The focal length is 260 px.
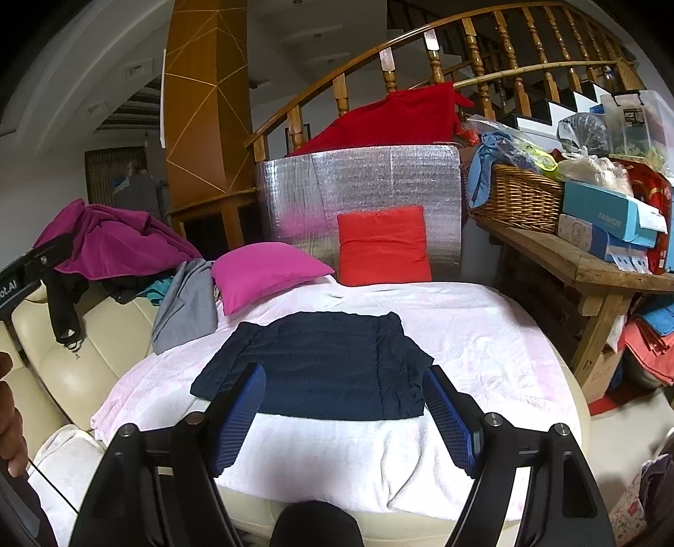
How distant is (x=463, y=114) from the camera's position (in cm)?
93.2

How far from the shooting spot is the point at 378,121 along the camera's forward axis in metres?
1.00

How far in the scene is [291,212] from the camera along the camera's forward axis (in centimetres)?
125.2

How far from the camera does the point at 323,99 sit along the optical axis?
11.589 ft

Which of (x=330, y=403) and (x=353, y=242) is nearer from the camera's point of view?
(x=330, y=403)

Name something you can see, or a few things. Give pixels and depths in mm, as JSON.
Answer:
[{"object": "pink cushion", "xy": [266, 269], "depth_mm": 839}, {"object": "white sheet", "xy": [485, 337], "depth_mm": 615}, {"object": "navy garment", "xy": [324, 362], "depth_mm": 522}]

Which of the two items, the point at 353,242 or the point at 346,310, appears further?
the point at 353,242

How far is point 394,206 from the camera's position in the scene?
1.16 meters

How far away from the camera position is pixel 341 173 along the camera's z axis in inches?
44.54

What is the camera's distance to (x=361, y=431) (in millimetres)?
419

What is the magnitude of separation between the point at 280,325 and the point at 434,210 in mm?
889

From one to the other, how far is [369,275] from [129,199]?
4.34 metres

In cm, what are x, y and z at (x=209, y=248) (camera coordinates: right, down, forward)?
(-66.5, -24.0, 118.5)

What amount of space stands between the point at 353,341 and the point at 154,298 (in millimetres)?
767

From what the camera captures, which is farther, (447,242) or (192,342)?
(447,242)

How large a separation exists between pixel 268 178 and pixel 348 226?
481 millimetres

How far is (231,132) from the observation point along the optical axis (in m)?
1.02

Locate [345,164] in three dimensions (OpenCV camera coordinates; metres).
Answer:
(0.021, -0.619, 1.106)
